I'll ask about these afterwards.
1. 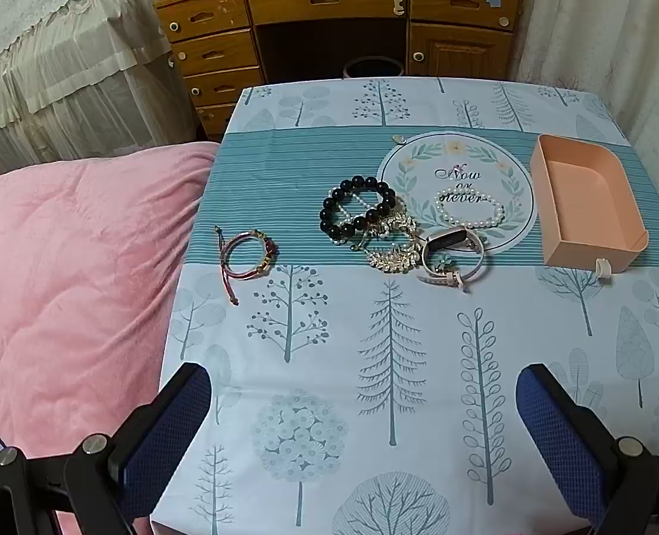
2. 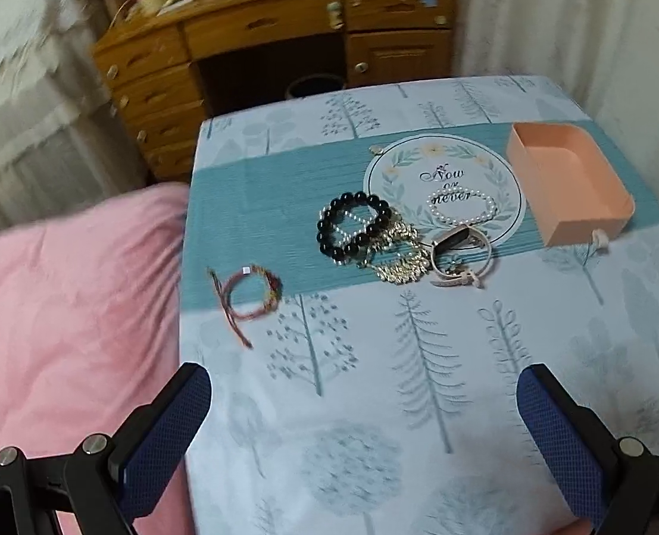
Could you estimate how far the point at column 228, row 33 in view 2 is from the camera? Somewhere near 916 mm.
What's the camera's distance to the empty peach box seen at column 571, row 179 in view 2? 412 mm.
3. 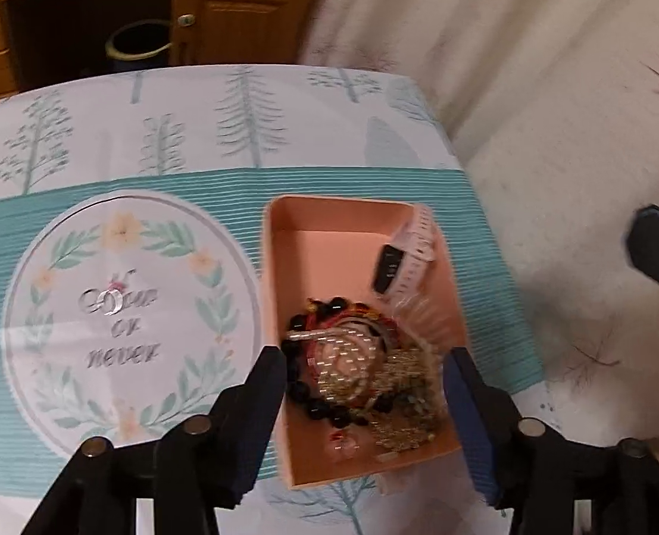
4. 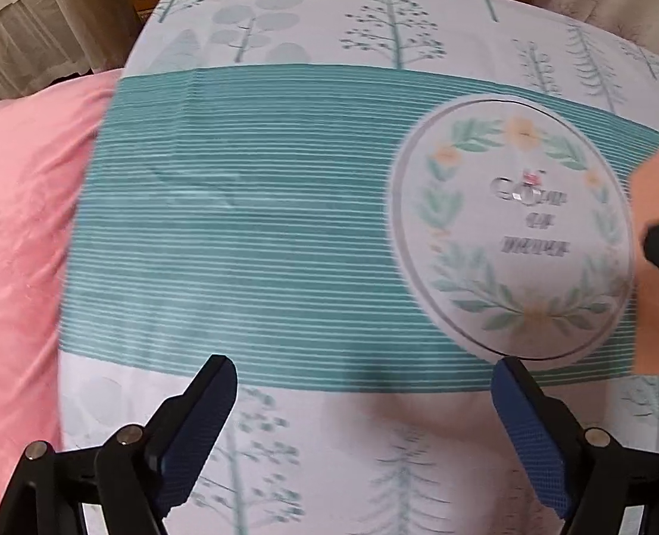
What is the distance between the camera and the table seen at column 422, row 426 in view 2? Close to 293 mm.
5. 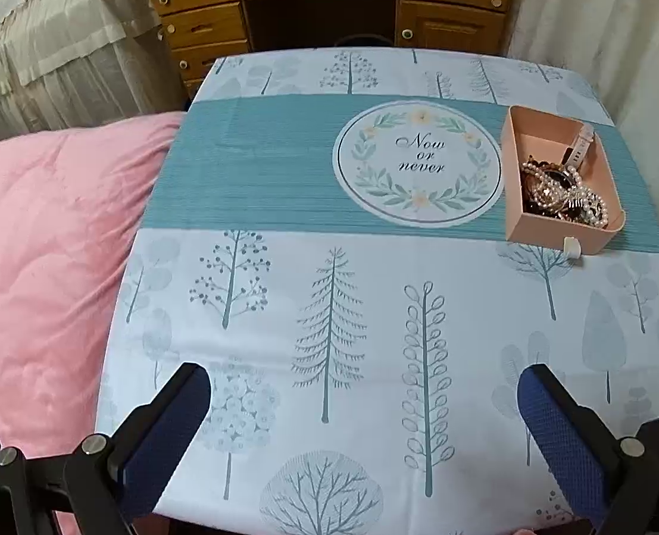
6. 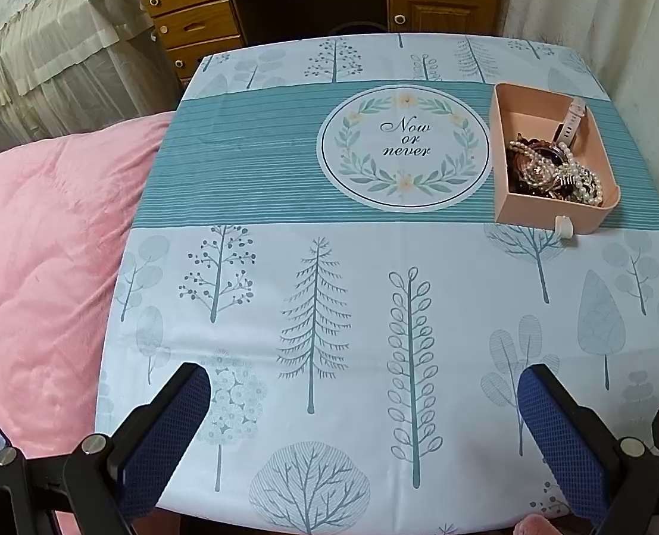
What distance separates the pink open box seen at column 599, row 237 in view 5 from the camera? The camera is 297 mm from the pink open box seen at column 599, row 237 in view 5.
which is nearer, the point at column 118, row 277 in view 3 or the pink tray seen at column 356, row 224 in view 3 the point at column 118, row 277 in view 3
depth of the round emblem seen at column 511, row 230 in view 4 The round emblem seen at column 511, row 230 in view 4 sits about 218 mm away.
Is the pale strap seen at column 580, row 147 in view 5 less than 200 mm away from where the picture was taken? No
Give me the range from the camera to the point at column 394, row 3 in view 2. I'd estimate 862 mm.
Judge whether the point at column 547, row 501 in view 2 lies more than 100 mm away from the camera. Yes
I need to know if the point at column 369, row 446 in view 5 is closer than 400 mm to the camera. Yes
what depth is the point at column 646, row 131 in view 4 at The point at column 646, row 131 in view 4 sits about 238 mm away.
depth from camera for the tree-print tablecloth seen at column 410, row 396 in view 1 Roughly 314 mm.
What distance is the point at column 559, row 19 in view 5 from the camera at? Somewhere near 535 mm.
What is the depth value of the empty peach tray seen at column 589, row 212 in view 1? Maybe 379 mm.
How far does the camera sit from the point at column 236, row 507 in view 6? Roughly 262 mm.
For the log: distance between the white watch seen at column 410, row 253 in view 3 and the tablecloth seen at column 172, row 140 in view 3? My estimate is 217 mm.
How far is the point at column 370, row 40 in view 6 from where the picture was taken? 497 mm.
